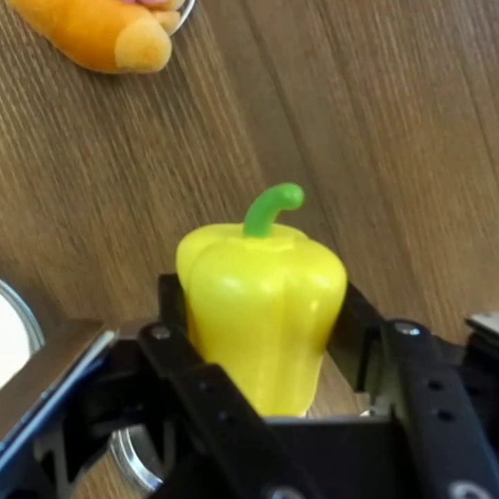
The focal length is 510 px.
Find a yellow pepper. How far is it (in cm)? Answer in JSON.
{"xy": [262, 276], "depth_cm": 14.6}
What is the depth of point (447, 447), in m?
0.078
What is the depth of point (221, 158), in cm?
22.5
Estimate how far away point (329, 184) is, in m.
0.241
